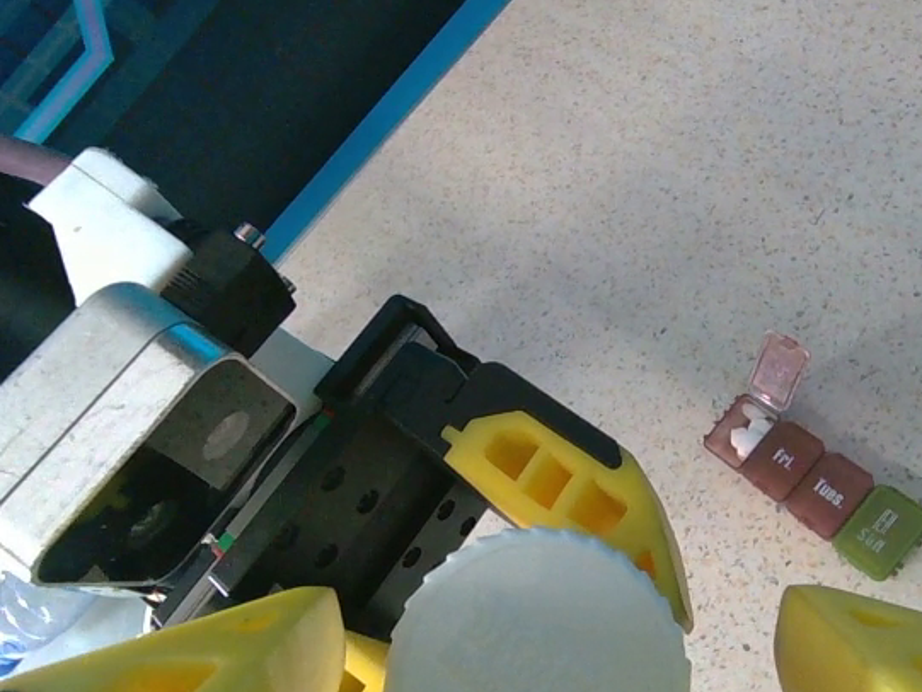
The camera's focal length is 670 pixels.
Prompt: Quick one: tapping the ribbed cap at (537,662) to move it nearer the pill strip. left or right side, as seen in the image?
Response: left

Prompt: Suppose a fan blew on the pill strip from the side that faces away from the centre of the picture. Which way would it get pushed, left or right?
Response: left

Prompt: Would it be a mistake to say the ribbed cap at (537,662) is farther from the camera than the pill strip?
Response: yes

